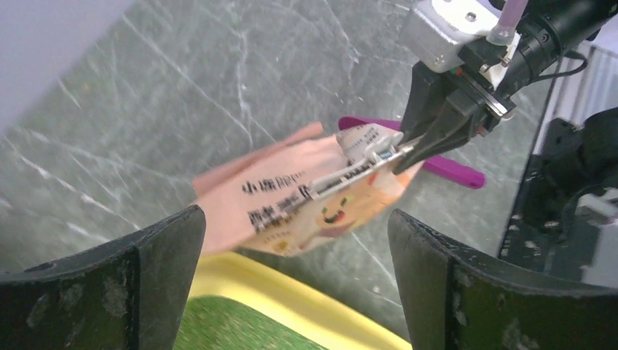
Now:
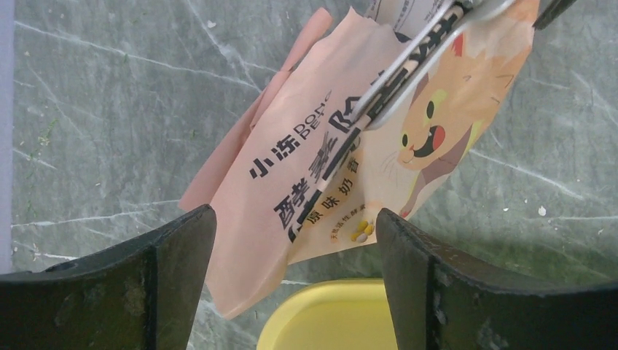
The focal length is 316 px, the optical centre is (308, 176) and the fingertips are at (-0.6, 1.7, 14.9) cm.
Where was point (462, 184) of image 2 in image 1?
[339, 252]
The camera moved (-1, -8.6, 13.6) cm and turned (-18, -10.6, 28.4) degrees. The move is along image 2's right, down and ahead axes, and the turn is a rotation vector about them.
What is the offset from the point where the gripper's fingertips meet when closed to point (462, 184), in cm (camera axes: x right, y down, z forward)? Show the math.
In image 1: (339, 252)
Lens distortion: small
Without the rotation = (339, 252) rotated by (18, 10.6, -28.4) degrees = (406, 117)
Disparity in y = 117 − 184 = -67 px
Pixels from centre = 117 − 176 = -59 px
Depth = (focal length × move down − pixels from centre × move ahead) ÷ disparity = (316 × (-8.6) − (-59) × 13.6) ÷ (-67) = (-2717.6 − (-802.4)) ÷ (-67) = -1915.2 ÷ (-67) = 28.6 cm
Right of the camera = (x − centre x) × depth ÷ focal length = (462 − 308) × 28.6 ÷ 316 = 13.9 cm
Down from the camera = (y − centre y) × depth ÷ focal length = (184 − 176) × 28.6 ÷ 316 = 0.7 cm
Offset = (right, down, depth) − fingertips = (13.9, 0.7, 28.6) − (-0.6, 1.7, 14.9) = (14.5, -1.0, 13.7) cm
Is that point where the fingertips would close? no
